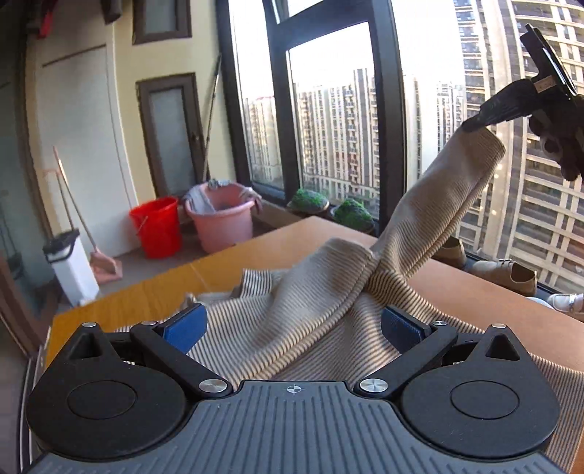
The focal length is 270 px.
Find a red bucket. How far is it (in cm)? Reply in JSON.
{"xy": [155, 219], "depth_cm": 146.6}
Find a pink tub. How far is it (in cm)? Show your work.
Pixel: (226, 228)
Edges: (194, 224), (253, 200)
Apparent size = sqrt((253 - 194)**2 + (224 - 200)**2) = 64 px
Real size ~ 36.6 cm
Depth = focal length * real size / apparent size = 270 * 36.6 / 64 = 154.4 cm
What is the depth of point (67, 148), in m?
1.232
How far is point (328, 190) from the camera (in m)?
1.326
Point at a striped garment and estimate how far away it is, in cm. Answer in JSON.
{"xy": [307, 321], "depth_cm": 22.5}
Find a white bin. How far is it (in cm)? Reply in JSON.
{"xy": [64, 252], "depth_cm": 99.7}
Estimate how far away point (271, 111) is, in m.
1.504
